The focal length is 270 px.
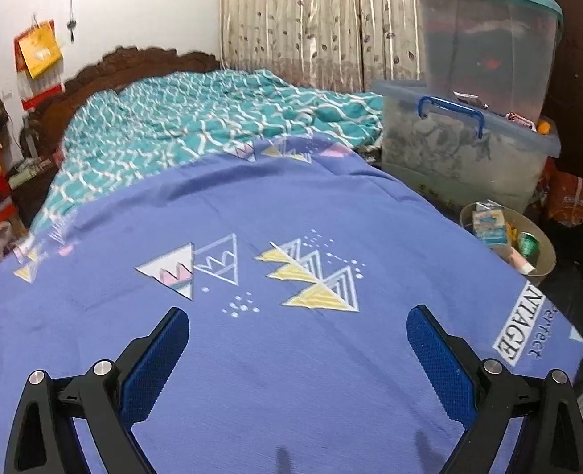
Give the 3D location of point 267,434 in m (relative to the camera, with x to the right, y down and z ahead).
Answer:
(-0.020, 0.150, 0.169)

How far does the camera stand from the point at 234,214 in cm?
42.1

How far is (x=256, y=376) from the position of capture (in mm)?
212

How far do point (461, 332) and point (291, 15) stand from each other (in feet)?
5.80

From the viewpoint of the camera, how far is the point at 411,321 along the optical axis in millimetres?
107

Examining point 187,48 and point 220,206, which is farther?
point 187,48

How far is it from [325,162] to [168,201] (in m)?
0.32

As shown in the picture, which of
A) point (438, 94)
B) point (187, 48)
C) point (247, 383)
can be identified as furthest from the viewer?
point (187, 48)

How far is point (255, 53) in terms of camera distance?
65.10 inches

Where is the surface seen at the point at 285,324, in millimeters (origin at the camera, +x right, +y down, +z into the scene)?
(-6, 84, 255)

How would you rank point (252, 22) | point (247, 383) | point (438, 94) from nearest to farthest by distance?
1. point (247, 383)
2. point (438, 94)
3. point (252, 22)

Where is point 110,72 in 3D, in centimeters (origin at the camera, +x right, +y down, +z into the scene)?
(-134.5, -119.9, 143.0)

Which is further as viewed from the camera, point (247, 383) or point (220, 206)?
point (220, 206)

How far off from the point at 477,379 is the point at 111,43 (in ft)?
7.97

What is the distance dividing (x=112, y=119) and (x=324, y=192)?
160.5 cm

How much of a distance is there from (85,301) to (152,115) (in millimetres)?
1403

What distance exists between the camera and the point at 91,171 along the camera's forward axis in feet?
2.47

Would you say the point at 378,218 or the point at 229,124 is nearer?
the point at 378,218

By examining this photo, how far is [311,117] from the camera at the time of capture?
0.88 metres

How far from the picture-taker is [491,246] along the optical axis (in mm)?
350

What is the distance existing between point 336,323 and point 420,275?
0.12 metres

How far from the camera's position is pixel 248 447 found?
161 mm

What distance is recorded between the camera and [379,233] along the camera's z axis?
359 mm
